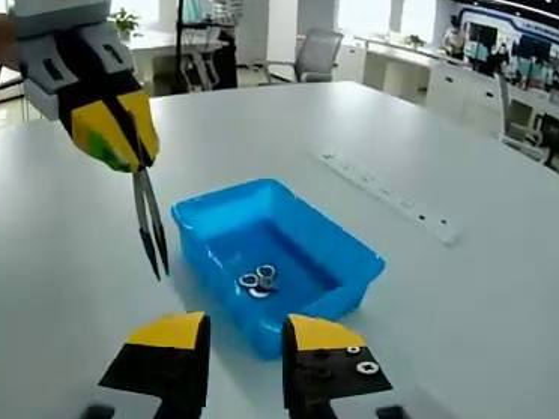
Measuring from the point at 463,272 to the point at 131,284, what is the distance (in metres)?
0.351

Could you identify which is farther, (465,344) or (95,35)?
(465,344)

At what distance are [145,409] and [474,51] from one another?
5.597 m

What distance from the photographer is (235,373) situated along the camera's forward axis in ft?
0.693

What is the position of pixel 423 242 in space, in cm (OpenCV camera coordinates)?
(17.5, 4.4, 36.0)

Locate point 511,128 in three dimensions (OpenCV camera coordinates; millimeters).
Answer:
(1504, -457, 1586)

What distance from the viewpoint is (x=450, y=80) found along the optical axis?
83.18 inches

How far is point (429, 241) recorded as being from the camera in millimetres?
363

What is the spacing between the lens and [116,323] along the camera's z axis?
228 mm

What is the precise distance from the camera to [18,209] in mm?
321

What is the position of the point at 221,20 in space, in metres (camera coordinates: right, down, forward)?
(-0.364, -1.244, 1.801)

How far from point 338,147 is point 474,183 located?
0.269 metres

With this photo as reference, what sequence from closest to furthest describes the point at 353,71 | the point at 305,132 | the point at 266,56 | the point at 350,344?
the point at 350,344
the point at 305,132
the point at 353,71
the point at 266,56

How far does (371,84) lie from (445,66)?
0.946 meters

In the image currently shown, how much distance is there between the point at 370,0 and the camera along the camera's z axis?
4.403m

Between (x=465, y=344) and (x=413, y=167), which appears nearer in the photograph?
(x=465, y=344)

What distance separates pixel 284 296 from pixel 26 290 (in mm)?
249

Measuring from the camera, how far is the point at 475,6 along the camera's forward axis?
4446 millimetres

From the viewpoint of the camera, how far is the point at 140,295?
10.19 inches

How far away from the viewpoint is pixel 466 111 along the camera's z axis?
6.755 feet

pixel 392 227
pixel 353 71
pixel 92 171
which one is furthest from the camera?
pixel 353 71

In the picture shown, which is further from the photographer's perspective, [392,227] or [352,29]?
[352,29]

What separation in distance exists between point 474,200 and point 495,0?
658.0cm
